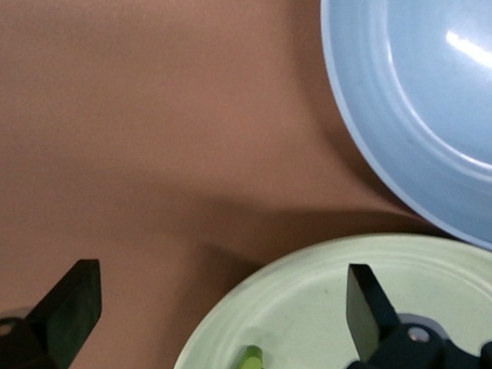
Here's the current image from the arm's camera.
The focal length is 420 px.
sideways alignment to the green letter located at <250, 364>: right 1.0 cm
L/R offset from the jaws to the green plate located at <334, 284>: right 4.9 cm
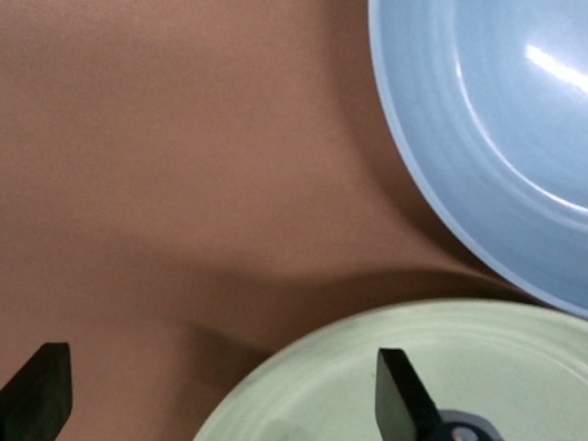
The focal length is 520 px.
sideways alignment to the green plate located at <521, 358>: right 10.2 cm
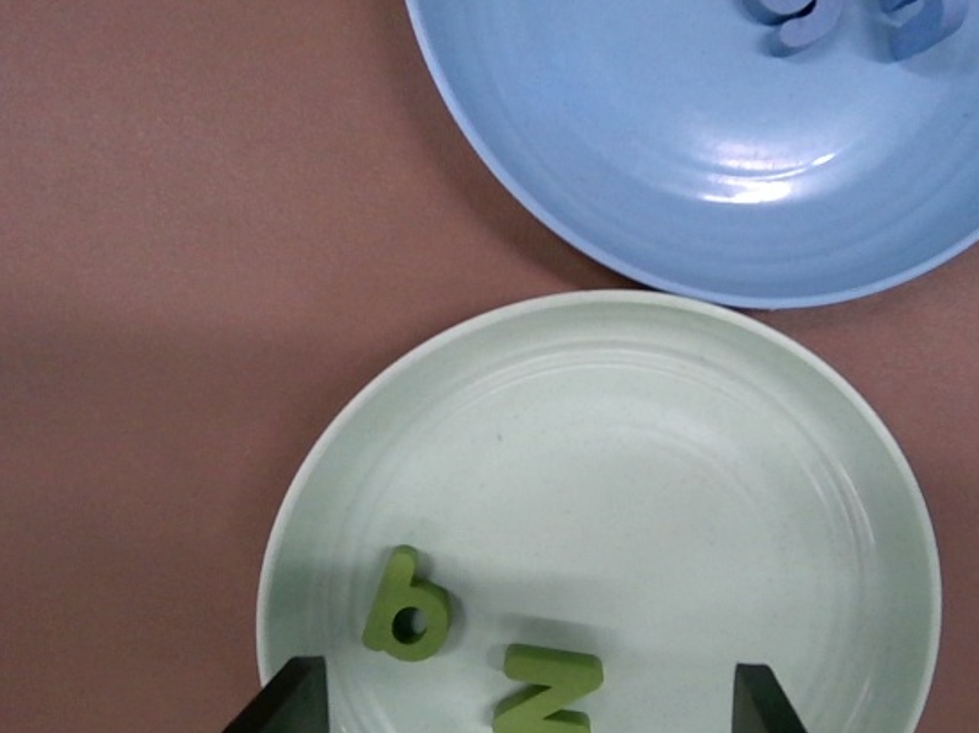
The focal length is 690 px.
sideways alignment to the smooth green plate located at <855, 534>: right 9.7 cm
